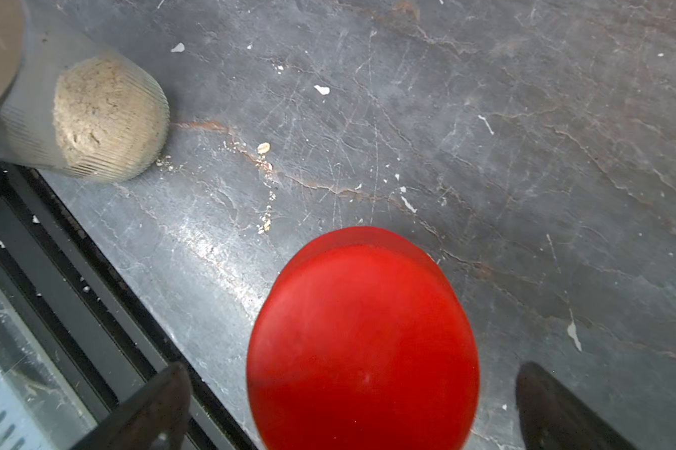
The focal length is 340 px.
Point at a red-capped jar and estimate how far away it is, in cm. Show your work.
Pixel: (362, 332)
Edges: (247, 358), (478, 358)
Span in pixels = 478 - 247 = 231 px
Real span ≈ 5.9 cm
Depth = focal length · real span / span in pixels = 340 · 5.9 / 231 = 8.7 cm
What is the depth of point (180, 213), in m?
0.239
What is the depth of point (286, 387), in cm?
8.3
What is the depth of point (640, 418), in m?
0.199
